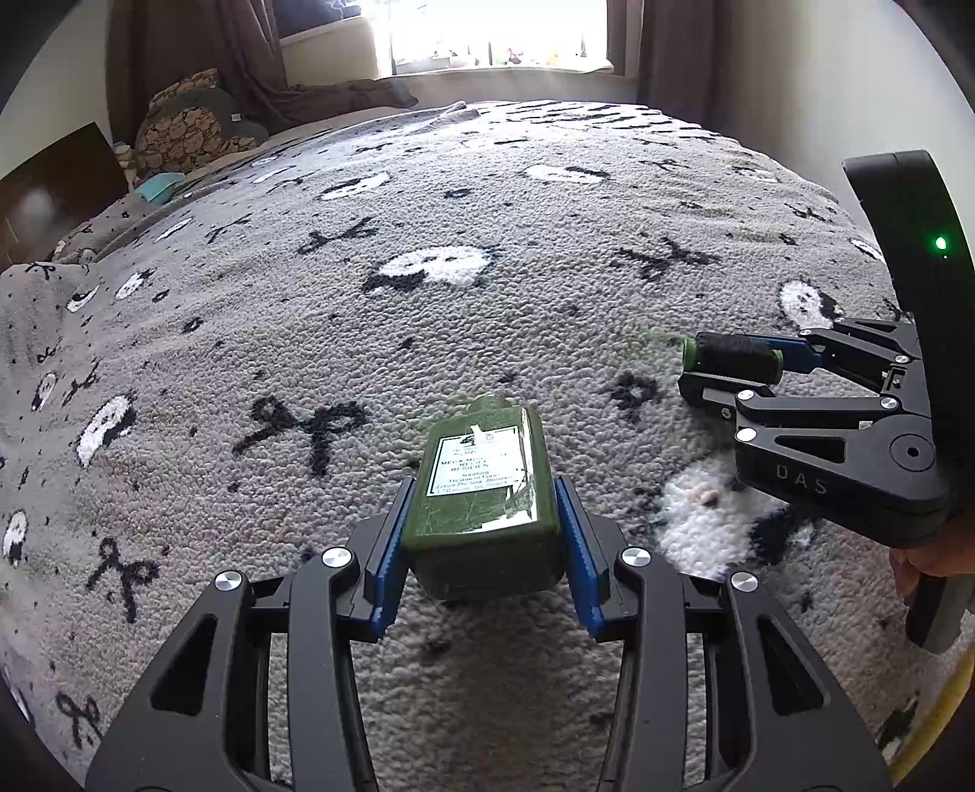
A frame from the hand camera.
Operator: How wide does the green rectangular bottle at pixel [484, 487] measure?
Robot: 1.5 inches
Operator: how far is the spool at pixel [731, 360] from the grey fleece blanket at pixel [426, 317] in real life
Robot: 6.8 inches
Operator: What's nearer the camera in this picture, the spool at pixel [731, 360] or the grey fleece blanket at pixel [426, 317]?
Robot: the spool
